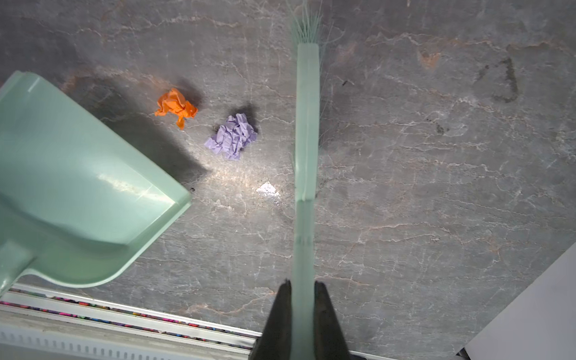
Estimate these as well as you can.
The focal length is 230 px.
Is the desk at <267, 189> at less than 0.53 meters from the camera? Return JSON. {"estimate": true}
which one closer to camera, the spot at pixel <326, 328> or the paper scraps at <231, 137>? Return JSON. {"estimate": "spot at pixel <326, 328>"}
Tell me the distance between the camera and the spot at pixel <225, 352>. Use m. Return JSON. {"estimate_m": 0.391}
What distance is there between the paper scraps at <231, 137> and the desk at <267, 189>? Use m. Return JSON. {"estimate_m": 0.065}
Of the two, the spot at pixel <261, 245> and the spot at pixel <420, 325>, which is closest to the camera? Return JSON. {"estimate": "spot at pixel <261, 245>"}
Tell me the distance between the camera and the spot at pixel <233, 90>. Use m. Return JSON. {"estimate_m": 0.206}
